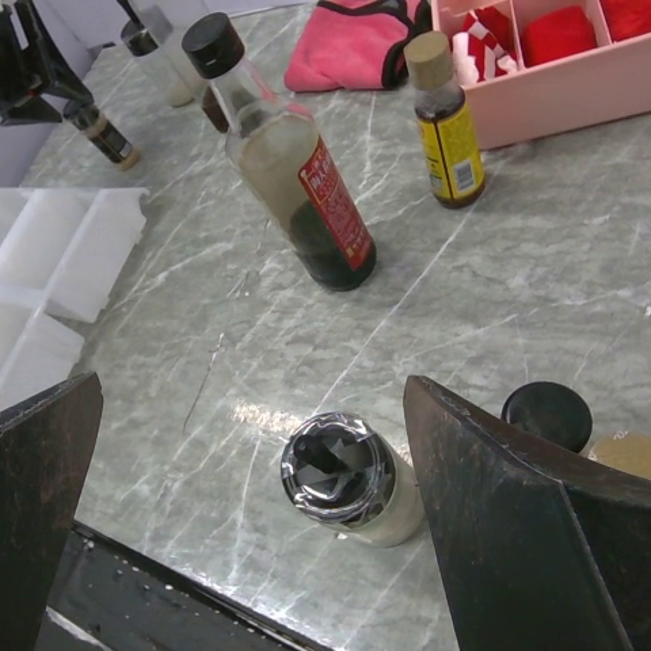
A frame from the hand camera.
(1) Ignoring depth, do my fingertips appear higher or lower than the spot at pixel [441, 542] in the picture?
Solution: higher
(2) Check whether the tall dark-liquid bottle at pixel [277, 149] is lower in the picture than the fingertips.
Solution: no
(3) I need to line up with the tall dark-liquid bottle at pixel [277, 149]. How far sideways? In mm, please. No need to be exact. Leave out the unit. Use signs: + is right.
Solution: 9
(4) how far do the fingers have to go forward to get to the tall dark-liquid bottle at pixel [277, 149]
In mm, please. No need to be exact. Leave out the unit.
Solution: 228
